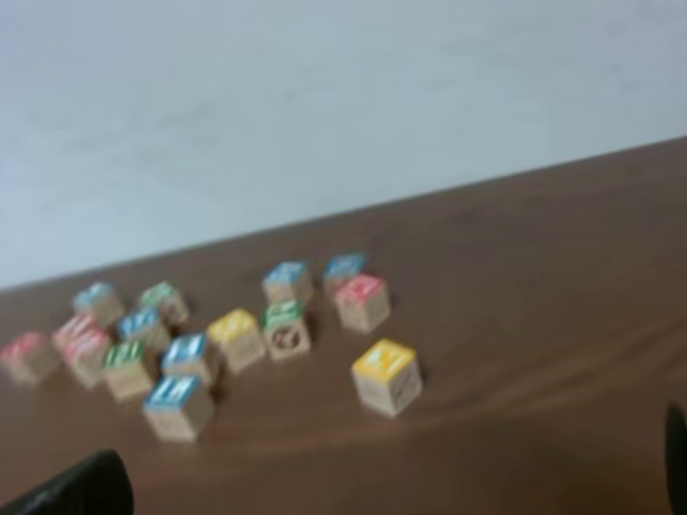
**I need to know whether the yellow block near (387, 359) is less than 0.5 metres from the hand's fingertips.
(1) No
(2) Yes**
2

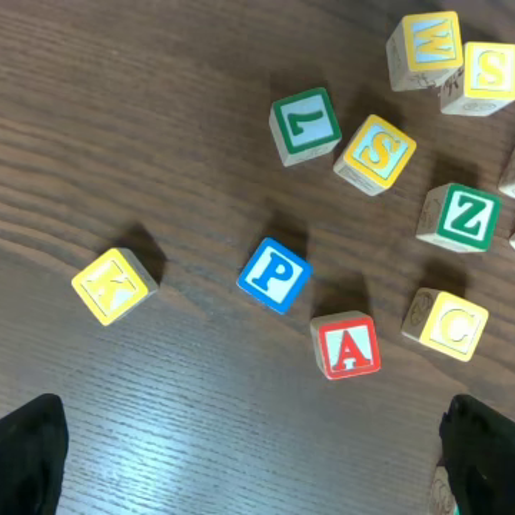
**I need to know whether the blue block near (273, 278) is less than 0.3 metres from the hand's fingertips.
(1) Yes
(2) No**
1

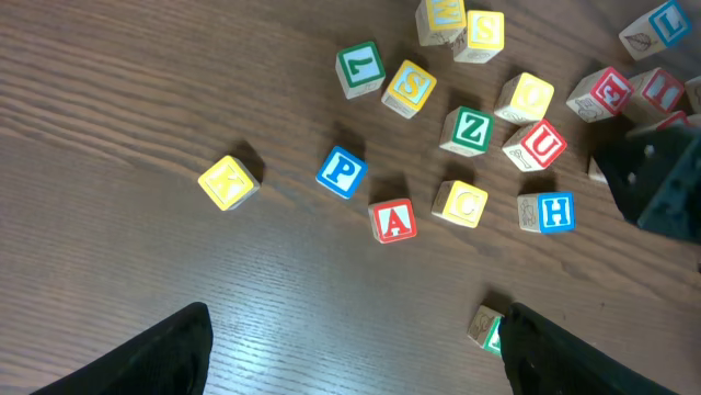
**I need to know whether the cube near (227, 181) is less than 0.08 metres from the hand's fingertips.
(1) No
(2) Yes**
1

